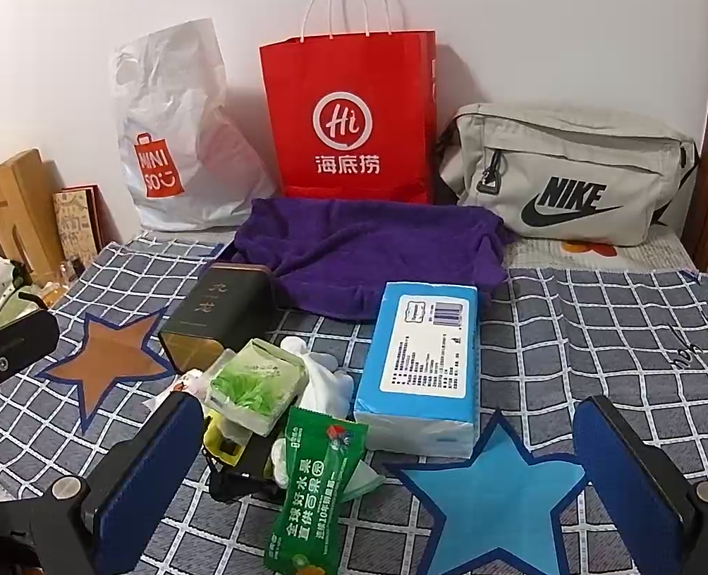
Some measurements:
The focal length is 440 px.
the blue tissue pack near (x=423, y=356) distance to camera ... 343 mm.
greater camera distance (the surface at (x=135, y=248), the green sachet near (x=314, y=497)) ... The surface at (x=135, y=248).
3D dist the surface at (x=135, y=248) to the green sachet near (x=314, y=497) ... 536 mm.
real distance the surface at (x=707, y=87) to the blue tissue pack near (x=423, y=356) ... 672 mm.
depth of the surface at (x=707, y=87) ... 486 mm.
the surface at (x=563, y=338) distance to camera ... 397 mm.
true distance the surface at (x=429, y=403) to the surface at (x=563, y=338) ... 181 mm.
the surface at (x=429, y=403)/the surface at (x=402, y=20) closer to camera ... The surface at (x=429, y=403).
